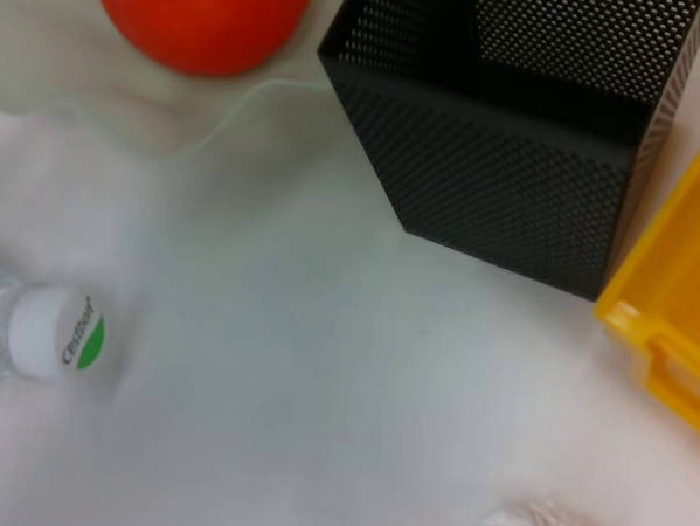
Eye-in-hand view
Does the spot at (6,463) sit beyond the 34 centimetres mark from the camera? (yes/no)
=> No.
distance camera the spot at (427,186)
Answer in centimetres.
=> Around 20.1 centimetres.
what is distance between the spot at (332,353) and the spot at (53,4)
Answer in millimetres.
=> Around 184 millimetres.
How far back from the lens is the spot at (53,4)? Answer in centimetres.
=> Around 29.2 centimetres.
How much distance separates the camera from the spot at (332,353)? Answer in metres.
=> Around 0.248 metres.
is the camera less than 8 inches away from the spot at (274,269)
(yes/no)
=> No.
